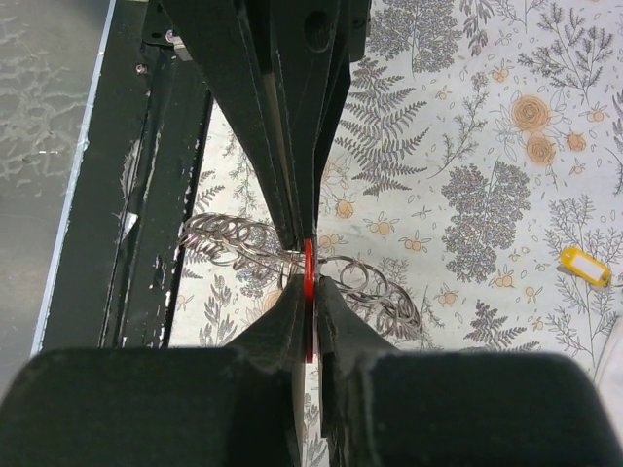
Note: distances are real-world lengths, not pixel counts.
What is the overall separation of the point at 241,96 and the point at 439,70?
0.360 meters

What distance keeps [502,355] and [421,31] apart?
1.496 ft

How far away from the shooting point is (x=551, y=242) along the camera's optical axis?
37.9 centimetres

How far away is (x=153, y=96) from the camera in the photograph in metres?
0.406

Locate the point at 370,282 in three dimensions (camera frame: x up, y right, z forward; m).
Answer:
(-0.044, 0.055, 0.378)

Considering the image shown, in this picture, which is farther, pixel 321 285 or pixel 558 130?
pixel 558 130

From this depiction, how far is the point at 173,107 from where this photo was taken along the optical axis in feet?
1.330

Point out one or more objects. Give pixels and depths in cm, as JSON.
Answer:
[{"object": "red key", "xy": [308, 292], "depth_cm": 12.3}, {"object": "yellow tag", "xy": [582, 264], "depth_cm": 37.3}]

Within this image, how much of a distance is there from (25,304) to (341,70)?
40.2 cm

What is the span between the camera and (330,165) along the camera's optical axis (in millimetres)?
395

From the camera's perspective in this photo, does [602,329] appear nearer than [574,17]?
Yes

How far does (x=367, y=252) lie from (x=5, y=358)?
37.5 centimetres

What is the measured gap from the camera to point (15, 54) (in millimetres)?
416

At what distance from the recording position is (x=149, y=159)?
39.9cm

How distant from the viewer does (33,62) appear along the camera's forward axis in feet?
1.358

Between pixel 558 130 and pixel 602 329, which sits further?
pixel 558 130

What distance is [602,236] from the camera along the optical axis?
379 millimetres

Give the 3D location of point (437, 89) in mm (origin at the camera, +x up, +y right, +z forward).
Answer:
(157, 130, 402)
